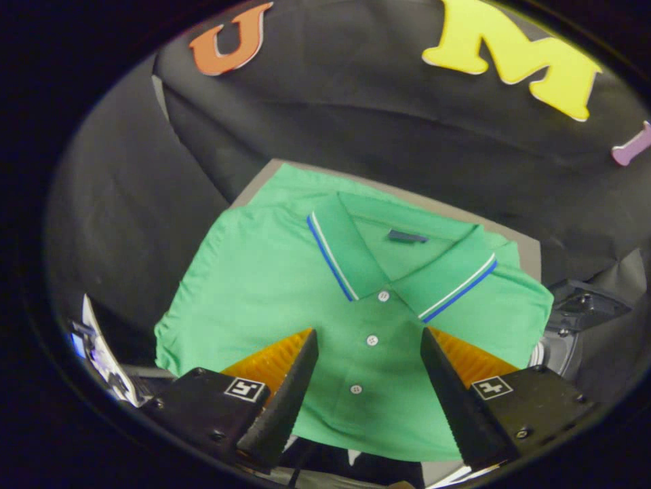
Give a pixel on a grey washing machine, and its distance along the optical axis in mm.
Not in view.
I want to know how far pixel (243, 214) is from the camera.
Around 192 mm.
